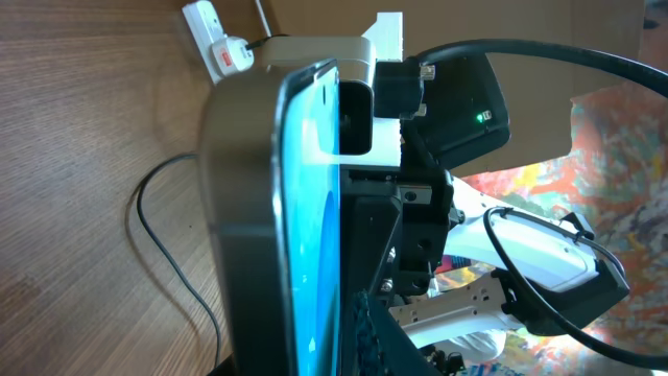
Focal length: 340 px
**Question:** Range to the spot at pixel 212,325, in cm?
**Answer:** Around 38.3 centimeters.

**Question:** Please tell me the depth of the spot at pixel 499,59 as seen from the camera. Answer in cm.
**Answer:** I'd say 80.9 centimeters.

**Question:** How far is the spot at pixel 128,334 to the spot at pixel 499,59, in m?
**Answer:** About 0.890 meters apart.

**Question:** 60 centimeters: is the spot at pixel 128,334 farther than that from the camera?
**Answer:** no

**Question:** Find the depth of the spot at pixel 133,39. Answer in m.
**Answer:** The camera is 0.354 meters from the spot at pixel 133,39.

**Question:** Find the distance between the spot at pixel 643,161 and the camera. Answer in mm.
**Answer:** Somewhere near 2285 millimeters.

